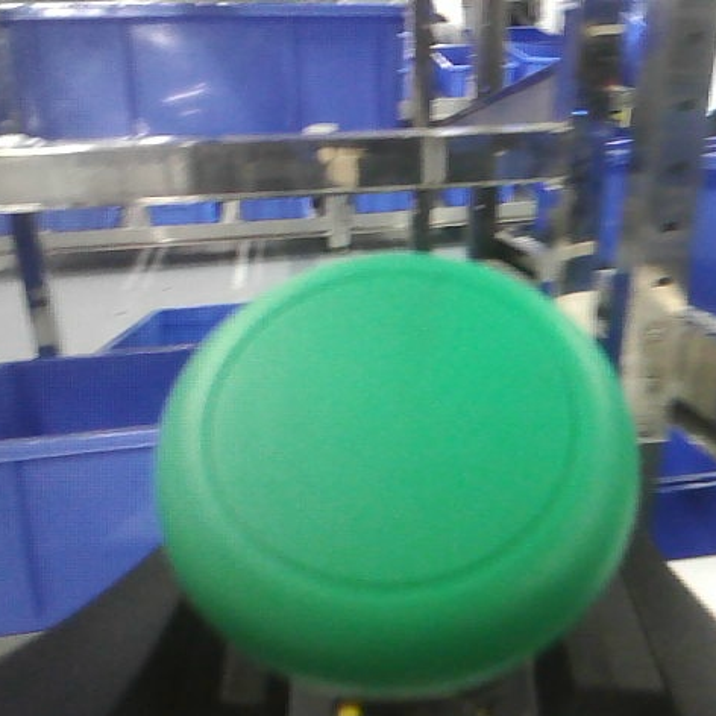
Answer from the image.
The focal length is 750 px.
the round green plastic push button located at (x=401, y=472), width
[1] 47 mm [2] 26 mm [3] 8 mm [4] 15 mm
[1]
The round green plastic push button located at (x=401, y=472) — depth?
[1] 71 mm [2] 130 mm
[1]
